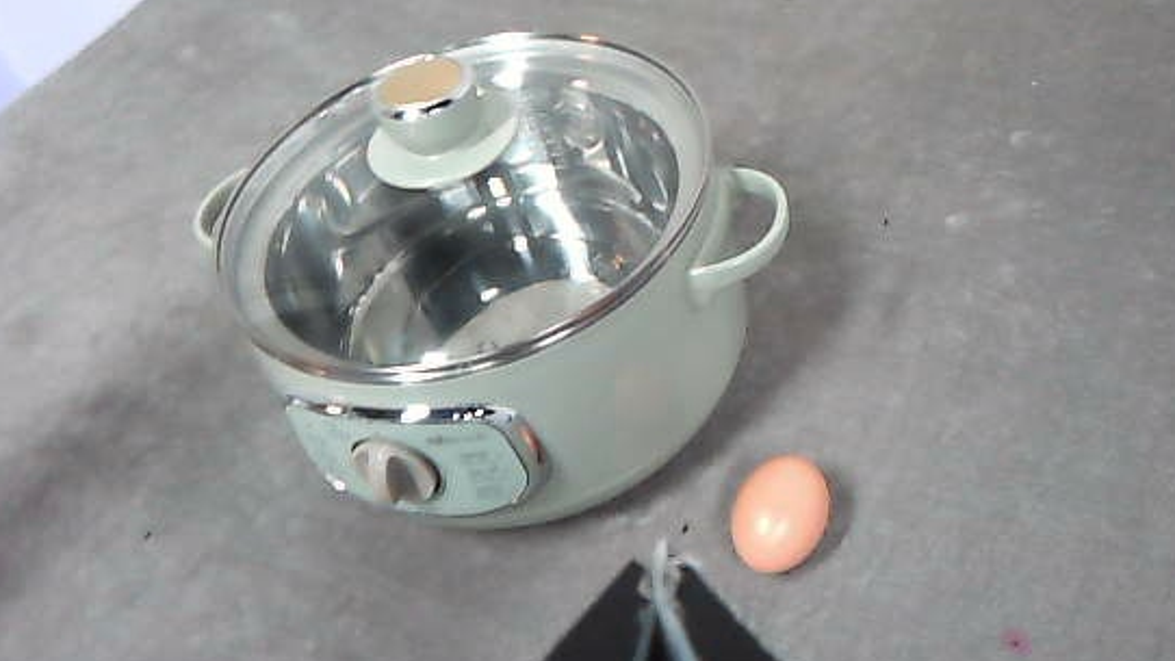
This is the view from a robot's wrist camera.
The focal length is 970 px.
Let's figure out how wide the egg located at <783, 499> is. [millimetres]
44 millimetres
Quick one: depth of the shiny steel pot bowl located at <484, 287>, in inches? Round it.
22 inches
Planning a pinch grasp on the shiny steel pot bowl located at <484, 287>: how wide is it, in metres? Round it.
0.22 metres
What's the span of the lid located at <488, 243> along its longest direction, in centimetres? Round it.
23 centimetres
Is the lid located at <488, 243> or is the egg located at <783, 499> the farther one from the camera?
the lid
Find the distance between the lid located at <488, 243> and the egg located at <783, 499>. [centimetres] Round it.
23 centimetres
